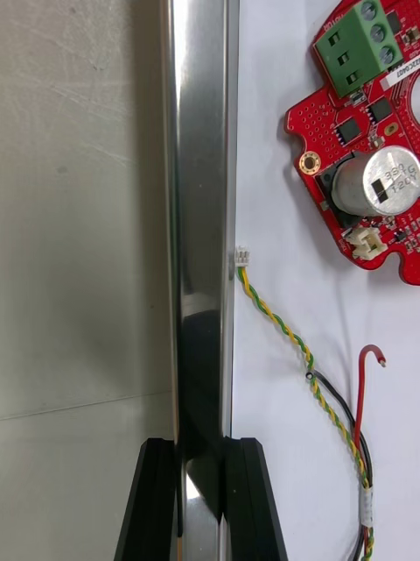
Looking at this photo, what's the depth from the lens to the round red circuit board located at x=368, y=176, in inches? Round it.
Approx. 3 inches.

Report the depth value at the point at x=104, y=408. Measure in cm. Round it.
Approx. 11 centimeters.

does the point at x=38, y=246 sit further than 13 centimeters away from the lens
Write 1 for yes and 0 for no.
0

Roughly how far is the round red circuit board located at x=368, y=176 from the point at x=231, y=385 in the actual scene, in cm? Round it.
Approx. 8 centimeters.

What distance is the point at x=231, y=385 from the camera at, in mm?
Approx. 120 millimeters.

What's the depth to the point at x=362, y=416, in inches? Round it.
Approx. 6 inches.

